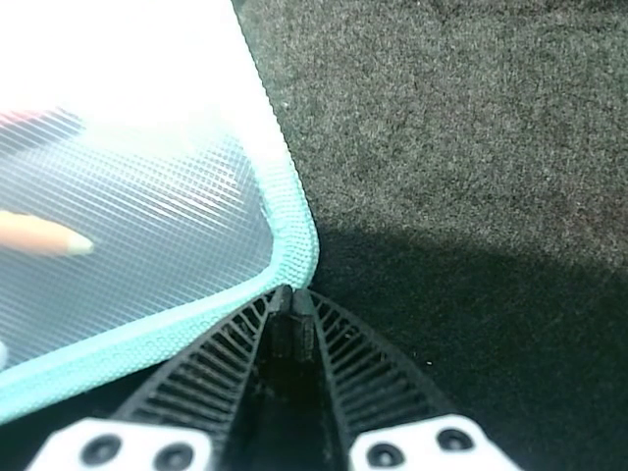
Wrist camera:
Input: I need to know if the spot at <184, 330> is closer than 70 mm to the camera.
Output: no
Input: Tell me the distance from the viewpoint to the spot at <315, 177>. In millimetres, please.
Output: 149 mm
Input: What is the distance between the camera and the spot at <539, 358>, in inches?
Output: 5.6 in
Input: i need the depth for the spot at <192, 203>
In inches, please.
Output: 5.9 in
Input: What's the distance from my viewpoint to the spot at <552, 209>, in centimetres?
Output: 14.9 cm
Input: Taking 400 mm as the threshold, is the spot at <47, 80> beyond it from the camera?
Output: no
